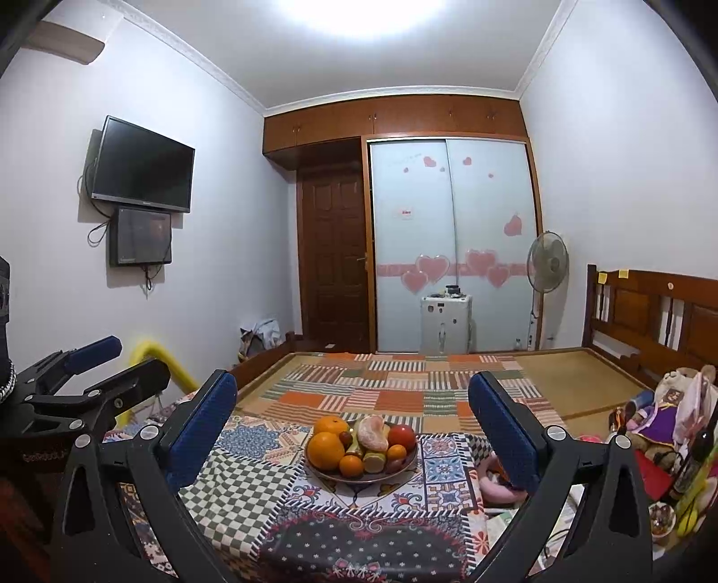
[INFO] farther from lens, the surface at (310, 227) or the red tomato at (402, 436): the surface at (310, 227)
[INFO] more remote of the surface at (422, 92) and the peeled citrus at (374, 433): the surface at (422, 92)
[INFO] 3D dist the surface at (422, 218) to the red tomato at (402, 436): 2.1 m
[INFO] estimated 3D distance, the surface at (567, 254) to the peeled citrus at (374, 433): 2.0 m
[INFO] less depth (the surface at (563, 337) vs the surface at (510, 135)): the surface at (563, 337)
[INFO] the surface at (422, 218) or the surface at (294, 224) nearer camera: the surface at (422, 218)
